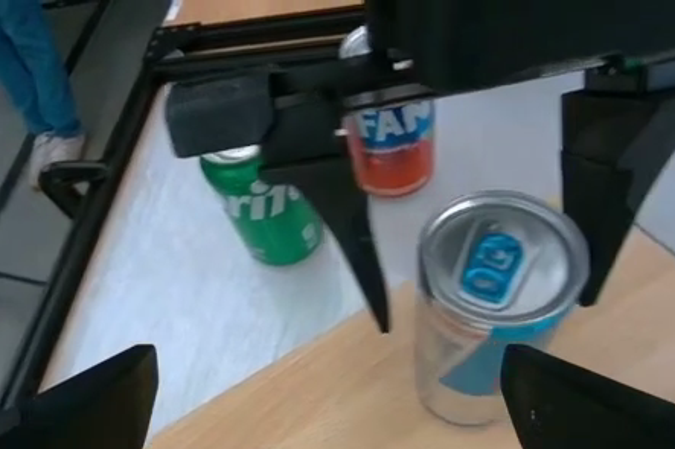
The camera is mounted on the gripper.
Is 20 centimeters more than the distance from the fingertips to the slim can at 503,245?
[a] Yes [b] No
a
